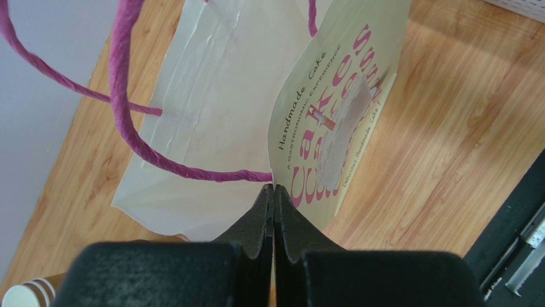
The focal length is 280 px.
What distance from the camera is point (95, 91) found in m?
0.552

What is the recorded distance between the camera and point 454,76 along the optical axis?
13.51 inches

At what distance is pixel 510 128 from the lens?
322mm

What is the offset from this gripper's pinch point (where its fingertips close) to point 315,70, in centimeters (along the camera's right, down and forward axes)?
(2.3, -6.7, 0.6)

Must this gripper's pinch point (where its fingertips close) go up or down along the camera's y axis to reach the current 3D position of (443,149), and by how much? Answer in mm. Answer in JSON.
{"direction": "up", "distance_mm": 28}

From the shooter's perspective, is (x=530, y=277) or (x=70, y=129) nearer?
(x=530, y=277)

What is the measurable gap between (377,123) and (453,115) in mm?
90

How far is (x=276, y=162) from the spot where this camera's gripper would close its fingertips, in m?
0.016

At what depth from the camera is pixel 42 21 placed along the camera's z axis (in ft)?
1.475

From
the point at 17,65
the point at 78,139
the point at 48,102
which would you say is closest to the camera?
the point at 17,65

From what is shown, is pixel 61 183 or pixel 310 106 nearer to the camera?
pixel 310 106

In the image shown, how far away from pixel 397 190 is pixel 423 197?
3.1cm

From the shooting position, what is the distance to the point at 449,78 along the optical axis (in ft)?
1.131

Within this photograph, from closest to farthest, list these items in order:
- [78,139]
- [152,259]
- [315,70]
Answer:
1. [152,259]
2. [315,70]
3. [78,139]

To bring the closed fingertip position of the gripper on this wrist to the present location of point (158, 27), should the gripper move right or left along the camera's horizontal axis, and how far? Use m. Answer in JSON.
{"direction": "left", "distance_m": 0.216}

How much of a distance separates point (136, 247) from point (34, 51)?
60.9 centimetres

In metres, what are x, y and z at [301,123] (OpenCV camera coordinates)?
(0.015, -0.020, 0.164)

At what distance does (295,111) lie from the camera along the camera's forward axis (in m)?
0.153

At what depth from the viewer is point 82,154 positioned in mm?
564

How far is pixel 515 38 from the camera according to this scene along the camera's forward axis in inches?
12.71

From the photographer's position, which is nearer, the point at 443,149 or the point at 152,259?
the point at 152,259

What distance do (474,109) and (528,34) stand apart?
0.100 meters

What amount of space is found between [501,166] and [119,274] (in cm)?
40.9

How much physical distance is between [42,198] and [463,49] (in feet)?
2.704

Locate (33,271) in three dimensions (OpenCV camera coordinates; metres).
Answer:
(-0.539, 0.255, 0.607)

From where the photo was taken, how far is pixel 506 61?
0.325 meters

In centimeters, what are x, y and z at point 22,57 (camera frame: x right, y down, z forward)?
(-41.8, -16.2, 45.1)
